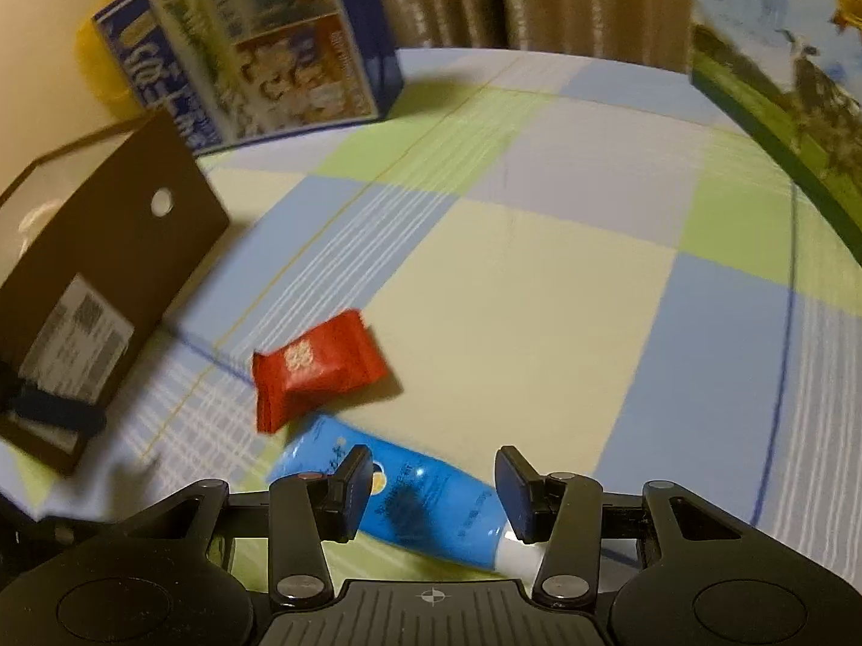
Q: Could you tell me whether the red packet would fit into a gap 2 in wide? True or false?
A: true
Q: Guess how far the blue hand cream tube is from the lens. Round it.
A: About 7 in.
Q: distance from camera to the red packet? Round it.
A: Roughly 8 in.
